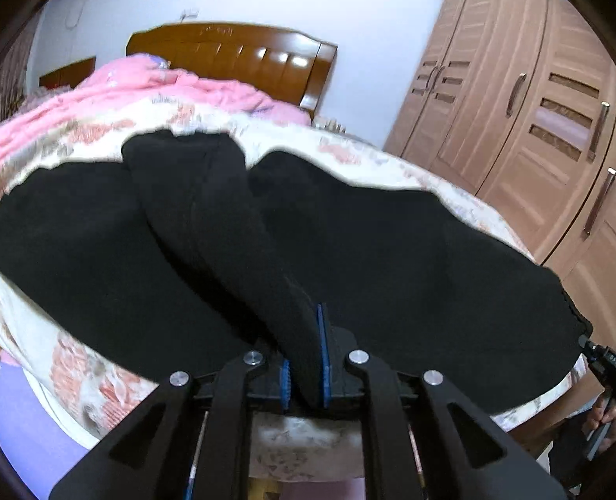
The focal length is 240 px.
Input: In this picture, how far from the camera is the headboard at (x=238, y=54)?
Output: 119.6cm.
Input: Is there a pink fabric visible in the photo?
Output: Yes, there is.
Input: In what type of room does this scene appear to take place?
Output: A bedroom
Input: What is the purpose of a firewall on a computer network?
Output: A firewall monitors network traffic and blocks connections that are not permitted.
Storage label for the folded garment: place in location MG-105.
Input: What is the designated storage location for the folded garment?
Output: MG-105
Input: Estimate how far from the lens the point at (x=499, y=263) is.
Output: 24.0cm.
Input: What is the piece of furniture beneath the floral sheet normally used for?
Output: It is normally used for sleeping or resting.
